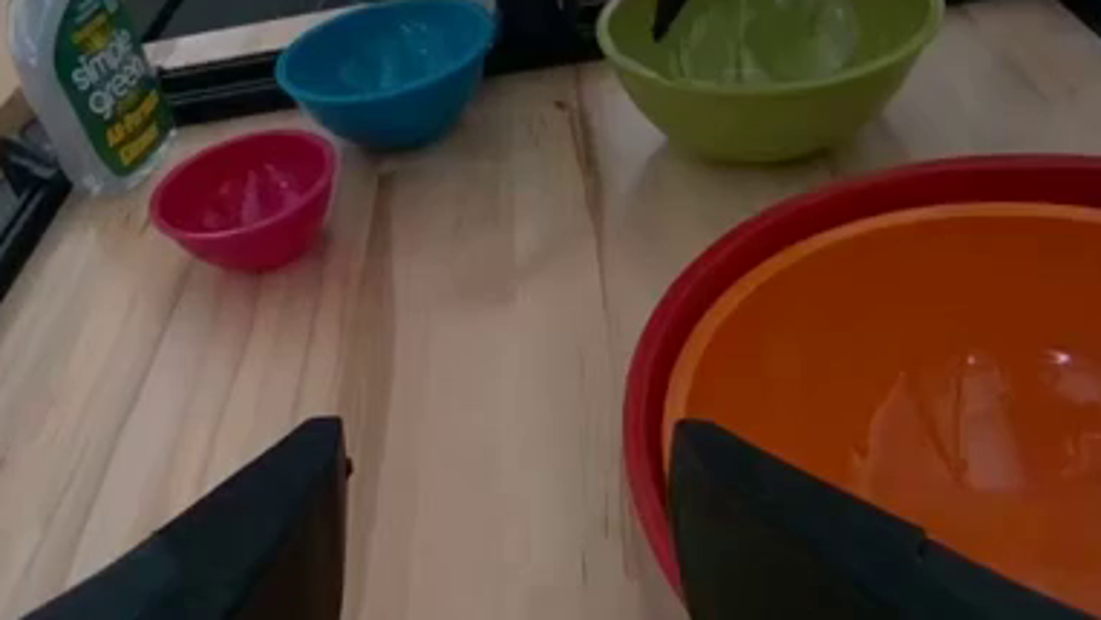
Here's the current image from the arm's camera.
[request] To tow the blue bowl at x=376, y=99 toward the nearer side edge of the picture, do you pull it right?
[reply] no
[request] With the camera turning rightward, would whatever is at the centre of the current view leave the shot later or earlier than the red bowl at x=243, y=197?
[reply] later
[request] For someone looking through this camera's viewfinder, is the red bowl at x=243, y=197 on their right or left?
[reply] left
